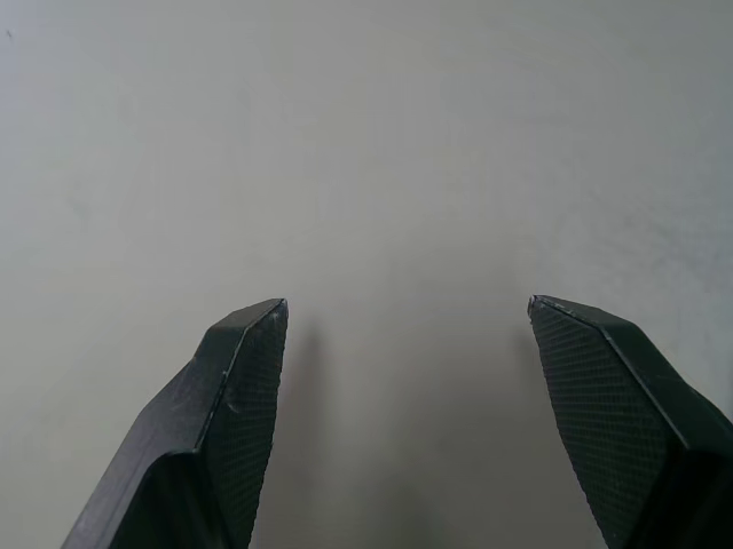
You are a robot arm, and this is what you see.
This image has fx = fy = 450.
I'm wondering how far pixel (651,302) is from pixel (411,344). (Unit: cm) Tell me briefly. Around 7.5cm.
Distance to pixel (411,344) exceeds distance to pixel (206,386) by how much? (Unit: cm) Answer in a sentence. The gap is 5.5cm.
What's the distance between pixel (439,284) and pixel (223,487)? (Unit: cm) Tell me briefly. Best guess: 8.4cm.
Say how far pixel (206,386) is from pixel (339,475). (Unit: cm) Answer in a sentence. I'd say 4.8cm.
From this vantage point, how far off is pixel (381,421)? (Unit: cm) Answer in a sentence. That's 10.8cm.
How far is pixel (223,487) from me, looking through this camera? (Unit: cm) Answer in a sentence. That's 6.3cm.
